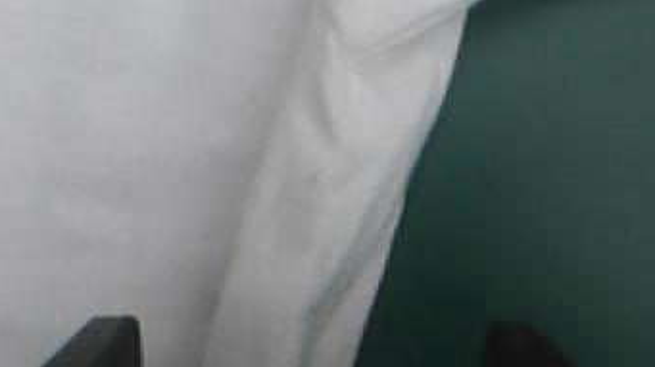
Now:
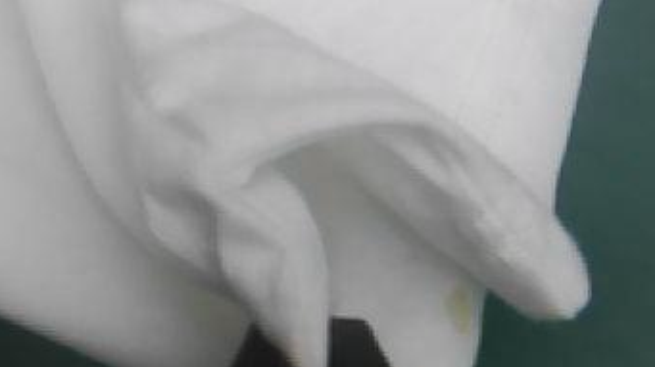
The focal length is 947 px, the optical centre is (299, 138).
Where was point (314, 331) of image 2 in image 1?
moved
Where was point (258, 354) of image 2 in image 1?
on the gripper
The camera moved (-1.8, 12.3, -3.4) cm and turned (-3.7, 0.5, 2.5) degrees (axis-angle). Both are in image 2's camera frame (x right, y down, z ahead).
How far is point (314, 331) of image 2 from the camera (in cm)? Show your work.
In image 1: it moved, so can't triangulate
Depth by eye ≈ 11.1 cm
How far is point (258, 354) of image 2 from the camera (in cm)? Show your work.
In image 1: it moves with the camera, so can't triangulate
Depth by eye ≈ 10.6 cm
